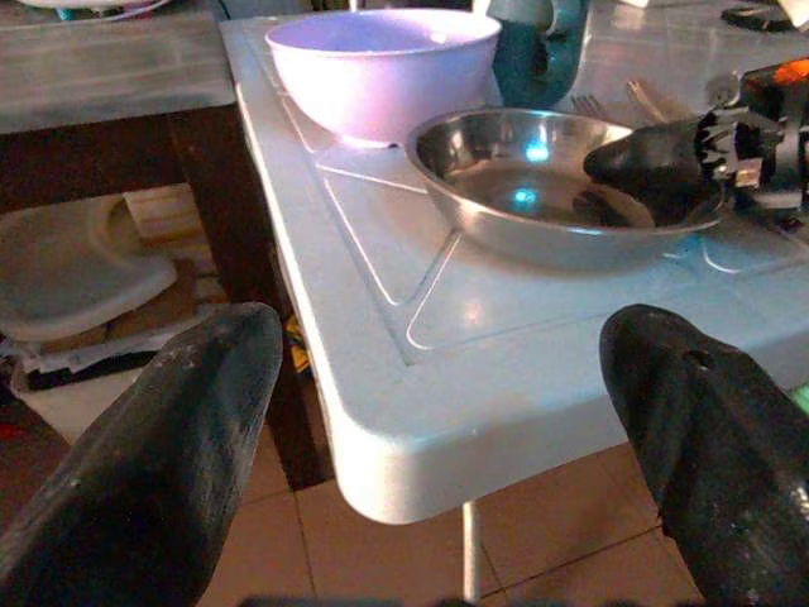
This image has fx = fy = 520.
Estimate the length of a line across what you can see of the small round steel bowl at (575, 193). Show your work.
Actual size ~ 12.3 cm
Opposite edges: (416, 167), (718, 217)
Apparent size = sqrt((718 - 416)**2 + (217 - 167)**2) = 306 px
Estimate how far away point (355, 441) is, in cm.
17.6
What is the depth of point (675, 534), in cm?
7.5
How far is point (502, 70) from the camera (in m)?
0.34
